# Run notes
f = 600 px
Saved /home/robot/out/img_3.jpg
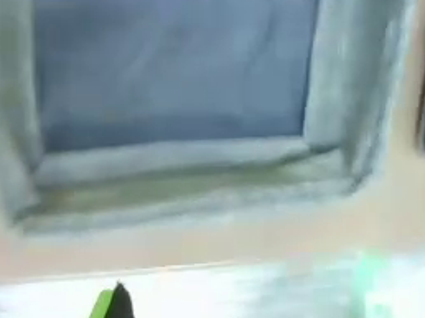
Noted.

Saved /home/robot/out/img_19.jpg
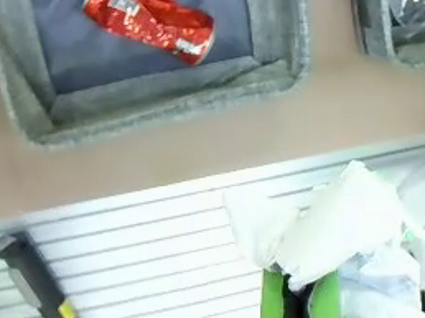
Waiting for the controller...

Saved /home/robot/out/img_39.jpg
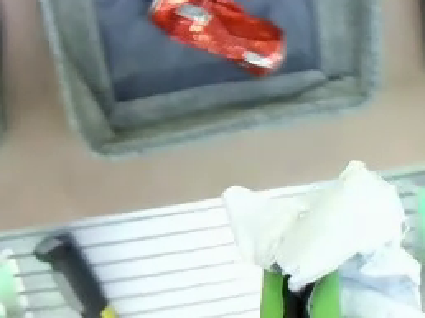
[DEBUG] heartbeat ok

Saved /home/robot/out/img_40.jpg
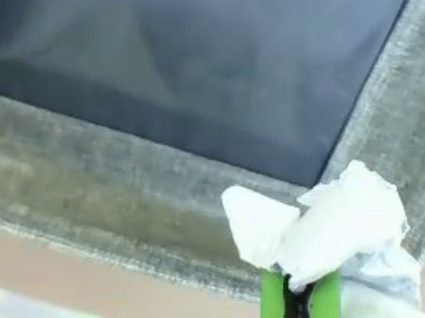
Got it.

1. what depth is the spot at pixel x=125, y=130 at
331 mm
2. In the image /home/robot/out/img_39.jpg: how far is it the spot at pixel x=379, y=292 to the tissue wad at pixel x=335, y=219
24 mm
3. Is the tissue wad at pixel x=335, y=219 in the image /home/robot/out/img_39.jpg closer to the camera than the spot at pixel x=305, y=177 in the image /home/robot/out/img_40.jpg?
yep
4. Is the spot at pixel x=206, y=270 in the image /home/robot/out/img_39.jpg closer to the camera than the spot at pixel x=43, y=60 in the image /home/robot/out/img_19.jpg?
nope
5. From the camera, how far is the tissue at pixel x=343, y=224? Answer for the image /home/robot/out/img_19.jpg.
130 mm
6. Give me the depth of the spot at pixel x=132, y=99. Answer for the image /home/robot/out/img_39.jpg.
581 mm
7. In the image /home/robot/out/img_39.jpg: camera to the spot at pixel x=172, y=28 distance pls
524 mm
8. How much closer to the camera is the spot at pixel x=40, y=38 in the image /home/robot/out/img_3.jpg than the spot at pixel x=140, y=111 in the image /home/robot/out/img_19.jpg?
169 mm
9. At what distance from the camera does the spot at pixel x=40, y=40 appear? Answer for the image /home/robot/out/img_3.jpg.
400 mm
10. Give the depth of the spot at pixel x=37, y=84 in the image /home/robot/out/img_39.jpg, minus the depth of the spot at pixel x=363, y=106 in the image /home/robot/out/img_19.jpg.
-97 mm
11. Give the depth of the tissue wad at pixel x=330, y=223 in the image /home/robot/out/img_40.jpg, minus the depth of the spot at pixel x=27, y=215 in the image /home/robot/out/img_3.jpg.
-264 mm
